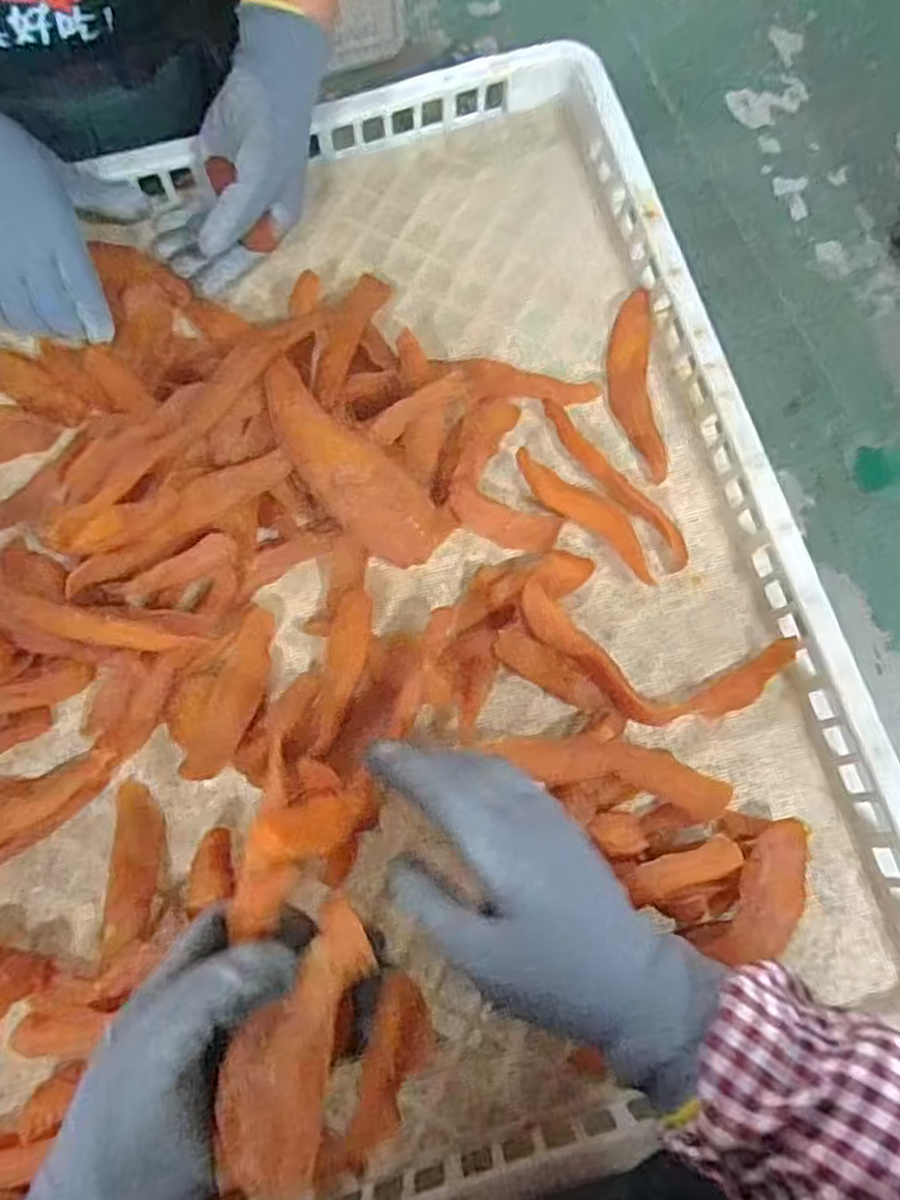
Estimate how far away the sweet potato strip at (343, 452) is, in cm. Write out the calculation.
Edges: (265, 376), (436, 549)
Real size ≈ 14.5 cm
Size in the image = sqrt((436 - 265)^2 + (549 - 376)^2) = 243 px
Focal length ≈ 780 px
Distance from the camera = focal length * real size / size in the image = 780 * 14.5 / 243 = 46.5 cm
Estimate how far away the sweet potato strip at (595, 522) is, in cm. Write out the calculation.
Edges: (516, 456), (645, 556)
Real size ≈ 10.3 cm
Size in the image = sqrt((645 - 516)^2 + (556 - 456)^2) = 163 px
Distance from the camera = focal length * real size / size in the image = 780 * 10.3 / 163 = 49.3 cm
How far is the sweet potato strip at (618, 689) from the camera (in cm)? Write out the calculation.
Edges: (519, 601), (794, 661)
Real size ≈ 16.7 cm
Size in the image = sqrt((794 - 519)^2 + (661 - 601)^2) = 281 px
Distance from the camera = focal length * real size / size in the image = 780 * 16.7 / 281 = 46.4 cm
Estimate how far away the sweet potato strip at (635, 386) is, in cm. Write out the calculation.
Edges: (635, 289), (655, 483)
Real size ≈ 12.9 cm
Size in the image = sqrt((655 - 635)^2 + (483 - 289)^2) = 195 px
Distance from the camera = focal length * real size / size in the image = 780 * 12.9 / 195 = 51.6 cm
